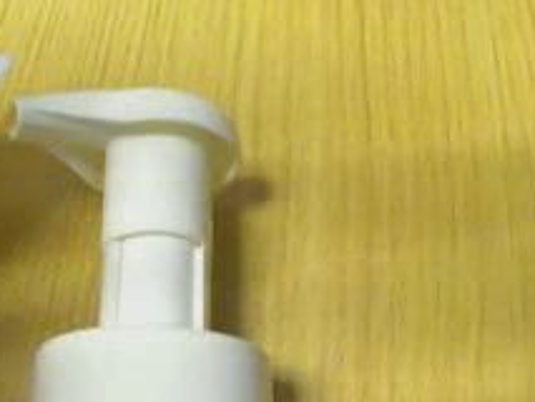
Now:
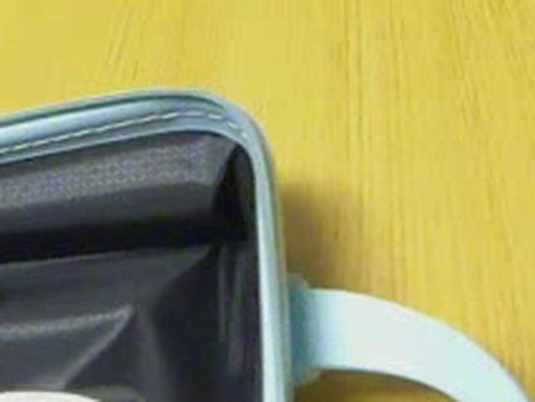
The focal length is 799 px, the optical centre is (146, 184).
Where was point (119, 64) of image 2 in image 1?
out of view
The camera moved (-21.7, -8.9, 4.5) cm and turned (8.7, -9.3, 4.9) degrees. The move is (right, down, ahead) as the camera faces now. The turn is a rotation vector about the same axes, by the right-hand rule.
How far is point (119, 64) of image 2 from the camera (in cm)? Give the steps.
Same point in image 1: out of view, so can't triangulate
Depth ≈ 41.7 cm
